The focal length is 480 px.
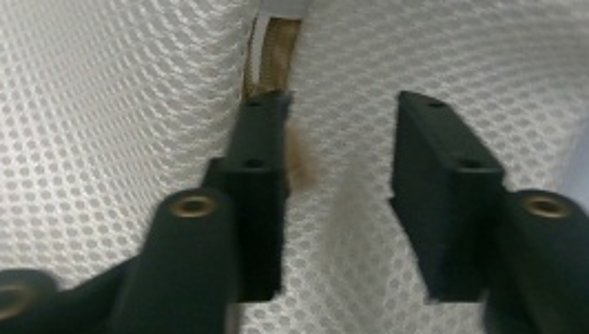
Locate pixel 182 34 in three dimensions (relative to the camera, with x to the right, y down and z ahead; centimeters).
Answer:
(-2.5, -3.0, 10.7)

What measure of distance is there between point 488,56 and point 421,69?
0.017 m

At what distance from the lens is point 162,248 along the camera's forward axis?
0.202ft

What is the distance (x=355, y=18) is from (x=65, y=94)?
81 millimetres

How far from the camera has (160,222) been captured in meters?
0.067

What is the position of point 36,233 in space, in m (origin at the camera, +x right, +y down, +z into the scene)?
(-0.068, 0.018, 0.129)

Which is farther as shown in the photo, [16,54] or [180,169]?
[16,54]

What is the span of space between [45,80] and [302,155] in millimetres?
75

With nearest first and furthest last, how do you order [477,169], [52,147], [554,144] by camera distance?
[477,169], [554,144], [52,147]

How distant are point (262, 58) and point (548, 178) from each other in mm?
71

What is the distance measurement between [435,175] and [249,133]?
0.033m

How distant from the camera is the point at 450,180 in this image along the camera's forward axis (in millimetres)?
70

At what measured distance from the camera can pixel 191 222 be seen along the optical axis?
6.7cm

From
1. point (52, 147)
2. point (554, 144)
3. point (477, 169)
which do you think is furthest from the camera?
point (52, 147)

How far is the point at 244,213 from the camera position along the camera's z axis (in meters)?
0.075

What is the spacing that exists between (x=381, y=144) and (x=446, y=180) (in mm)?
46

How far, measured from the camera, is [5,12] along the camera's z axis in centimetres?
13.5

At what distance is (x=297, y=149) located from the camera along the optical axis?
122 mm

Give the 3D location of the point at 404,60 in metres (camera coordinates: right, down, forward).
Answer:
(0.025, -0.024, 0.108)

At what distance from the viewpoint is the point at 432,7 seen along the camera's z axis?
0.342 ft

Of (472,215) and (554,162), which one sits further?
(554,162)

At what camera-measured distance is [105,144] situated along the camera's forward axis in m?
0.128

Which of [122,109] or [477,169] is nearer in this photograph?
[477,169]
